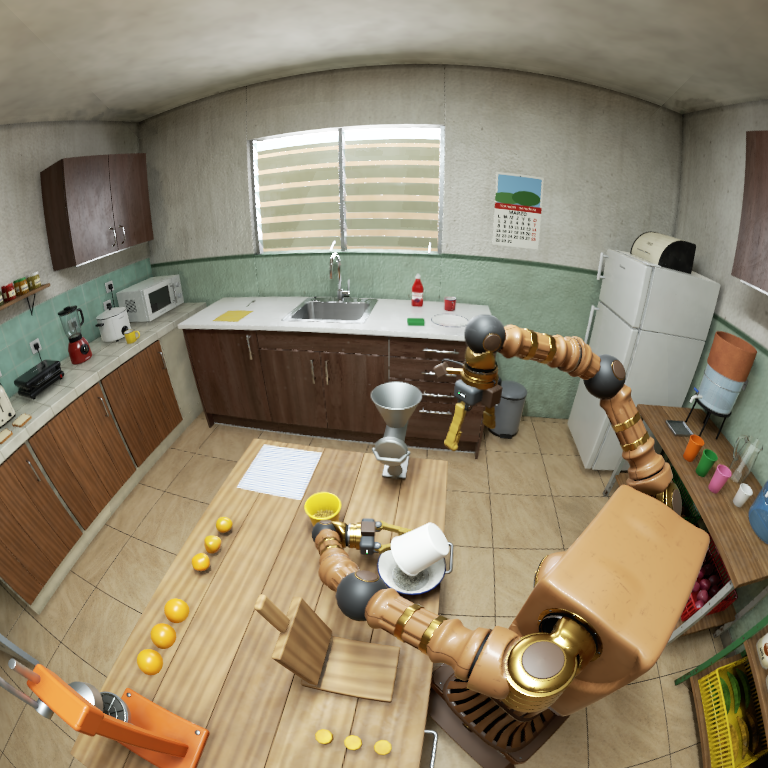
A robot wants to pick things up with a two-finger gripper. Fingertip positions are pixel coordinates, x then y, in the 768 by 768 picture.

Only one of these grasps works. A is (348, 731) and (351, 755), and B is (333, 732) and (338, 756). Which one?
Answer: A

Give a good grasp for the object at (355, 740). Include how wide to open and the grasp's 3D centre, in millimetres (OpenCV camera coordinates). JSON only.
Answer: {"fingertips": [[344, 752], [361, 734]], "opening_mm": 55, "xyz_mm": [-62, 727, 472]}

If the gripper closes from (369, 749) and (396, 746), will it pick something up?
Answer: Yes

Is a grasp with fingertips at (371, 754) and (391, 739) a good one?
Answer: Yes

